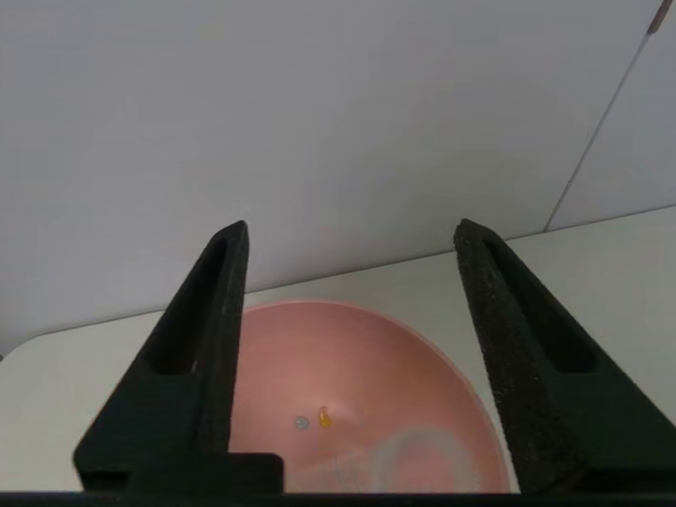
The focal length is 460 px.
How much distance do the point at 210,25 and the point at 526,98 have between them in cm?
17.4

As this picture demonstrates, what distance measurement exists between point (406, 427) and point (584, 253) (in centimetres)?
21.3

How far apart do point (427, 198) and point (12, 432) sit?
0.284m

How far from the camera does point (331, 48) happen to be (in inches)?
7.84

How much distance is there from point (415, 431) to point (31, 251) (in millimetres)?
219

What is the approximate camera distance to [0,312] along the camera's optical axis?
0.261 meters

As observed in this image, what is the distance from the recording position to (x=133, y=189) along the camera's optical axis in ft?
0.735

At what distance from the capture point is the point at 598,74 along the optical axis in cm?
25.7

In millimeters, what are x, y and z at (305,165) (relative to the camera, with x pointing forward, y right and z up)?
(244, -18, 47)

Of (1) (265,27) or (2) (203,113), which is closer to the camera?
(1) (265,27)

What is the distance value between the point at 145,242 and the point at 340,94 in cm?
13.6

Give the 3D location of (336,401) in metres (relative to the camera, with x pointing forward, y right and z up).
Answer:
(0.244, -0.001, -0.079)

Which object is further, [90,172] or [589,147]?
[589,147]

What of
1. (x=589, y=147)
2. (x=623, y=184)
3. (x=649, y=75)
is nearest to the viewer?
(x=649, y=75)

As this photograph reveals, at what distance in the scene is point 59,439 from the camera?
0.817 feet

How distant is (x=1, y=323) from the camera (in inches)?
10.58

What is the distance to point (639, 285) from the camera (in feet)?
1.087

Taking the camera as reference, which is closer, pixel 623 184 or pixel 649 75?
pixel 649 75

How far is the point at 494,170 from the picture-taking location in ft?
0.958

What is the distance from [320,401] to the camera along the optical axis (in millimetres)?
245

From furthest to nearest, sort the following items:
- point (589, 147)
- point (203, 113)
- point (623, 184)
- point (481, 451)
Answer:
point (623, 184) → point (589, 147) → point (203, 113) → point (481, 451)

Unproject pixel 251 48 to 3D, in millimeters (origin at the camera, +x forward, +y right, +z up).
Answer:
(188, -37, 86)

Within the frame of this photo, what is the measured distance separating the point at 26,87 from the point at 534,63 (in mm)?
237
